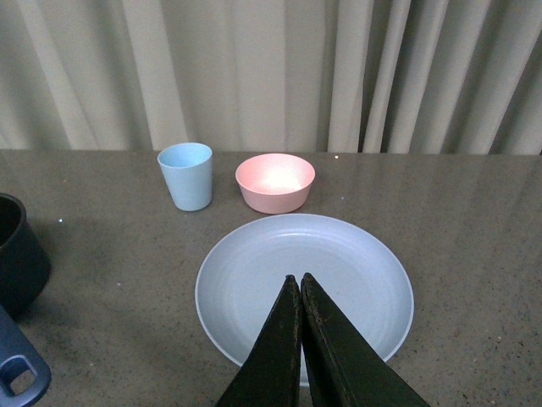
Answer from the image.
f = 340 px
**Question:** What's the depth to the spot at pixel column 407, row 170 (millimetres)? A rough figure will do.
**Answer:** about 608 mm

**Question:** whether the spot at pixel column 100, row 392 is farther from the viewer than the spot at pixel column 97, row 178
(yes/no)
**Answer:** no

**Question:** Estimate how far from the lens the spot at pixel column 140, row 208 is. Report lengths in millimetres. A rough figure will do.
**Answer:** about 519 mm

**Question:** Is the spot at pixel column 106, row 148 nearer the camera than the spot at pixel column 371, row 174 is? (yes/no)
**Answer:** no

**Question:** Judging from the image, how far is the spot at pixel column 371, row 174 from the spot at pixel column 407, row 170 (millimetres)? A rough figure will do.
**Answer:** about 71 mm

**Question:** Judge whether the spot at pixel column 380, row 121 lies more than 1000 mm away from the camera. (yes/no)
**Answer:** no

